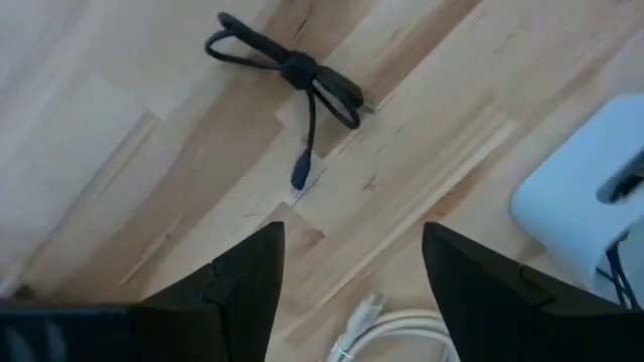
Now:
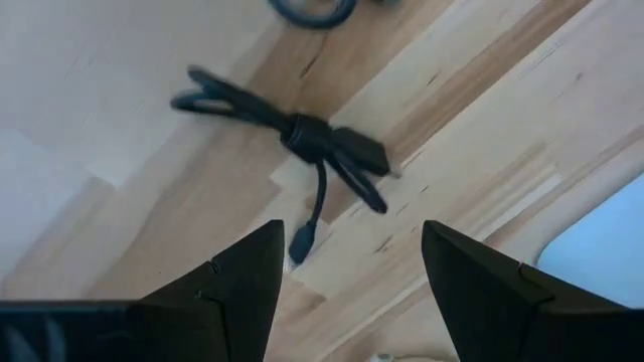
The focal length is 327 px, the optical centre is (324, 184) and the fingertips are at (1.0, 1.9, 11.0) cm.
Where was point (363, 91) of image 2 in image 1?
[344, 44]
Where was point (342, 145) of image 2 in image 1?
[325, 73]
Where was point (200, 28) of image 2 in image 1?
out of view
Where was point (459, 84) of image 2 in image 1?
[416, 39]
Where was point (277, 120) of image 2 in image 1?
[278, 51]
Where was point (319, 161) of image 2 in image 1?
[310, 91]
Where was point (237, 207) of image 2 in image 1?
[250, 140]
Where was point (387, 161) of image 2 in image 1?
[363, 97]
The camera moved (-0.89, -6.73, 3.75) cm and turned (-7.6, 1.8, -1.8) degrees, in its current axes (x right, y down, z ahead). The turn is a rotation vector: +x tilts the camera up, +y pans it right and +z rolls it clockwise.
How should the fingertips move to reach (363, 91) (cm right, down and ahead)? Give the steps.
Match in image 1: (344, 44)
Lens distortion: small
Without the rotation = (344, 44) rotated by (7.6, -1.8, 1.8) degrees = (340, -10)
Shift in y = -10 - 91 = -101 px
Pixels from centre = -10 - 184 = -194 px
Depth = (focal length * move down - pixels from centre * move ahead) / shift = (327 * (-6.73) - (-194) * 3.75) / (-101) = (-2200.71 - (-727.5)) / (-101) = -1473.21 / (-101) = 14.6 cm
Right of the camera = (x - centre x) * depth / focal length = (363 - 324) * 14.6 / 327 = 1.7 cm
Down from the camera = (y - centre y) * depth / focal length = (91 - 184) * 14.6 / 327 = -4.2 cm
Offset = (right, down, depth) - fingertips = (1.7, -4.2, 14.6) - (1.0, 1.9, 11.0) = (0.7, -6.1, 3.6) cm
Would closing now pinch that exact spot? no
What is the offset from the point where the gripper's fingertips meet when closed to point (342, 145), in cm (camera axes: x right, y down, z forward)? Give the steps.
Match in image 1: (325, 73)
Lens distortion: small
Without the rotation = (325, 73) rotated by (7.6, -1.8, 1.8) degrees = (319, 22)
Shift in y = 22 - 145 = -123 px
Pixels from centre = 22 - 184 = -162 px
Depth = (focal length * move down - pixels from centre * move ahead) / shift = (327 * (-6.73) - (-162) * 3.75) / (-123) = (-2200.71 - (-607.5)) / (-123) = -1593.21 / (-123) = 13.0 cm
Right of the camera = (x - centre x) * depth / focal length = (342 - 324) * 13.0 / 327 = 0.7 cm
Down from the camera = (y - centre y) * depth / focal length = (145 - 184) * 13.0 / 327 = -1.6 cm
Offset = (right, down, depth) - fingertips = (0.7, -1.6, 13.0) - (1.0, 1.9, 11.0) = (-0.3, -3.5, 2.0) cm
Would closing now pinch that exact spot? no
